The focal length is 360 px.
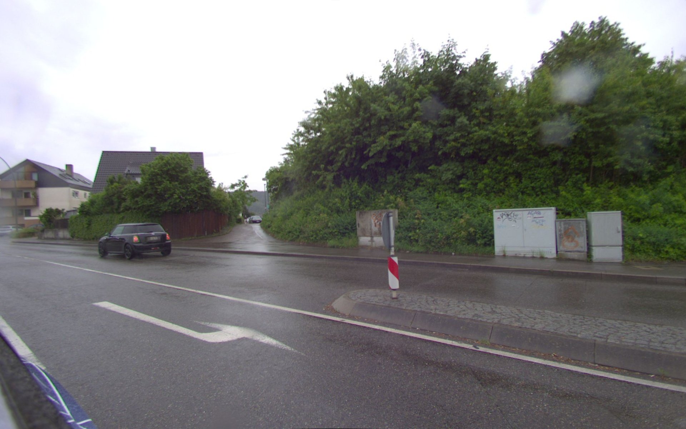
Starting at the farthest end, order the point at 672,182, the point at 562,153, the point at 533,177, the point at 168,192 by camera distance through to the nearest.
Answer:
the point at 168,192
the point at 533,177
the point at 562,153
the point at 672,182

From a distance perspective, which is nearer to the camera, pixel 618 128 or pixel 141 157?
pixel 618 128

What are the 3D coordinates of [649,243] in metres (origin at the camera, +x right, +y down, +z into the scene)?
(9.27, 0.89, 10.59)

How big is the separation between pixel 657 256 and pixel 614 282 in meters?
3.93

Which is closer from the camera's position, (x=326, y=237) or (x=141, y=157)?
(x=326, y=237)

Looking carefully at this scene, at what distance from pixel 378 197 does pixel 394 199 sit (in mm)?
1213

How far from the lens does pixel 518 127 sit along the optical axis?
47.8ft

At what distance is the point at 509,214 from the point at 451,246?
2238mm

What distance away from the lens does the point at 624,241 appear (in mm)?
10340

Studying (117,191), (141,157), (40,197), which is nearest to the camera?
(117,191)

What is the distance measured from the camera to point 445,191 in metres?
15.3

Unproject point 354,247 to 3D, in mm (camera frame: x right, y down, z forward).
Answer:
(759, 1467, 15559)

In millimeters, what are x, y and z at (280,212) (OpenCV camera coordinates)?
(-3892, -78, 24302)

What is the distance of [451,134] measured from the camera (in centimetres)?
1537

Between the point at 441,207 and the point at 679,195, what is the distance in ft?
25.9

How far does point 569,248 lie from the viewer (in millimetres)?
10853

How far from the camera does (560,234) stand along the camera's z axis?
432 inches

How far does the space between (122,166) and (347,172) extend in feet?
97.2

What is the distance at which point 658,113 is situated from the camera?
42.5 feet

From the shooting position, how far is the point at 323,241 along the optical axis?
16.6m

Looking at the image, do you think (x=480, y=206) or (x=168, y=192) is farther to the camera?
(x=168, y=192)

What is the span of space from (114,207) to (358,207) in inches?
715

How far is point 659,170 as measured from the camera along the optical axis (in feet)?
43.4
